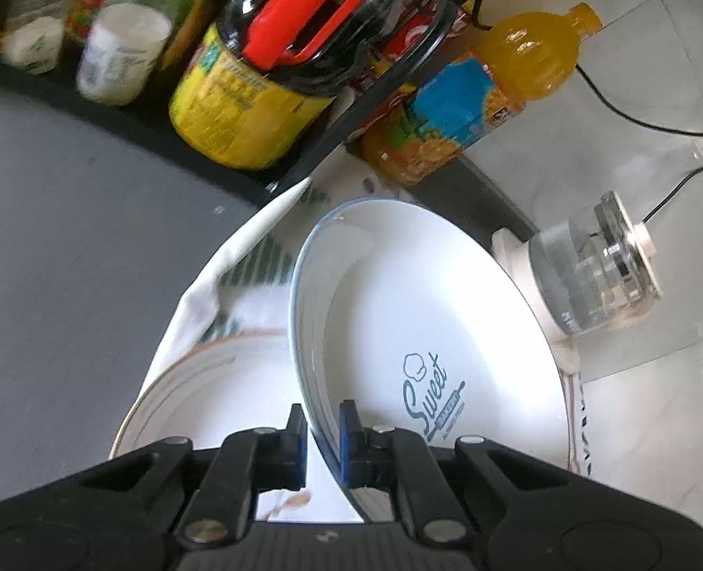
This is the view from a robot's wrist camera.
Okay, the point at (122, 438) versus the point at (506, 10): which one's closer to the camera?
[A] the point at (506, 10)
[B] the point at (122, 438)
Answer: B
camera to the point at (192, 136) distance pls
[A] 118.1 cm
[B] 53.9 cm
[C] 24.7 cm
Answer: C
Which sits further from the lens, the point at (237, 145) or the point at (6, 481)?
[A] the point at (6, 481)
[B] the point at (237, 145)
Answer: B
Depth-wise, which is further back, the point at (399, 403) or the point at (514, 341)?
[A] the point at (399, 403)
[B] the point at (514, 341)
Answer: B
